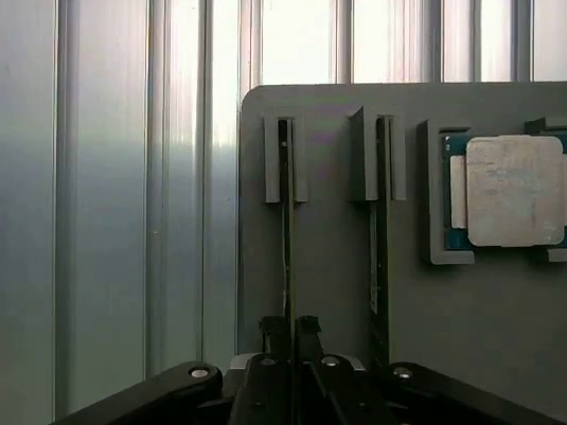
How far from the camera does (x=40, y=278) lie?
17.5 cm

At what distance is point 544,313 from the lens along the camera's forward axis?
179 mm

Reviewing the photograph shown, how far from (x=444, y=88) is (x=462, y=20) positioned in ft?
0.113

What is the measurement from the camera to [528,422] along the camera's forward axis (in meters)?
0.083

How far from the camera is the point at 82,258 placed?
0.577ft

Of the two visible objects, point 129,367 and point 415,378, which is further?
point 129,367

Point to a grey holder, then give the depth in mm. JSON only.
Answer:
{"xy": [334, 262], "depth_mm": 174}

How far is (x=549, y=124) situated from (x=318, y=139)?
91 millimetres

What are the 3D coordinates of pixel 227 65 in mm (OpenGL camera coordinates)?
(-24, 64, -178)

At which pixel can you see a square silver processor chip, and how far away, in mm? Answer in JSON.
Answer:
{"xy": [515, 191], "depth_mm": 164}

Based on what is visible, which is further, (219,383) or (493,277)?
(493,277)

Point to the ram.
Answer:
(288, 218)

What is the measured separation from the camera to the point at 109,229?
17.6 cm

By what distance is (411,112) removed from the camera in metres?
0.176

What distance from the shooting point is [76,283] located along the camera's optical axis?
17.6cm

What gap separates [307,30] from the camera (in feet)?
0.590

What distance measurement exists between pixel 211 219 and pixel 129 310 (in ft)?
0.172

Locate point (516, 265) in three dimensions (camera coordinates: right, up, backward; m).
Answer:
(0.097, -0.022, -0.178)

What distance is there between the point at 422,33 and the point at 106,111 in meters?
0.142
